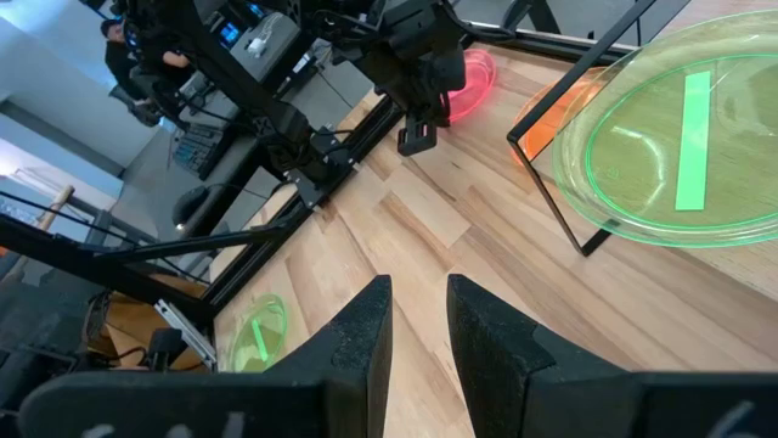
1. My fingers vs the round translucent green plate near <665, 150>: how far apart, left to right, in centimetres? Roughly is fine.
My estimate is 15 cm to the right.
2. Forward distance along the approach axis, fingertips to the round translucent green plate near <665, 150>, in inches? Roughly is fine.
5 in ahead.
